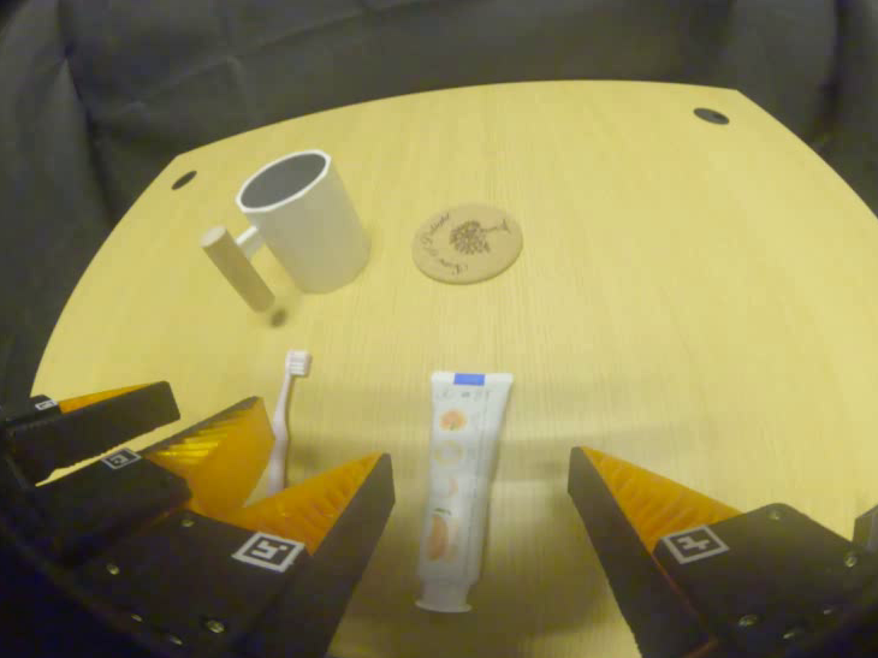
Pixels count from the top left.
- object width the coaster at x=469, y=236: 92 mm
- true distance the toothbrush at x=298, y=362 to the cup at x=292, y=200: 135 mm
